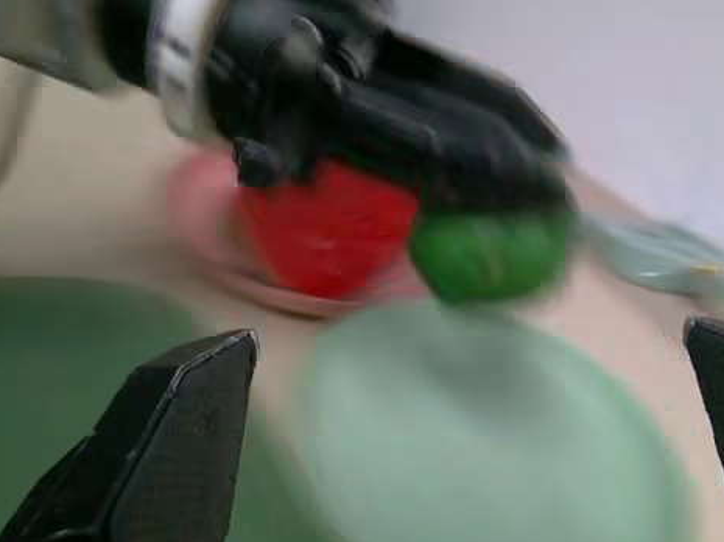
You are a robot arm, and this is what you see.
Work out whether the surface at (578, 489) or the surface at (159, 489) is the more distant one.

The surface at (578, 489)

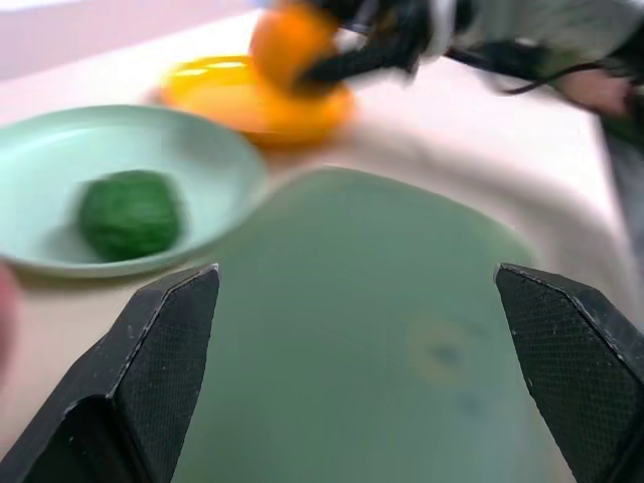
Work out whether the surface at (439, 182) or the surface at (307, 81) is the more distant one.

The surface at (439, 182)

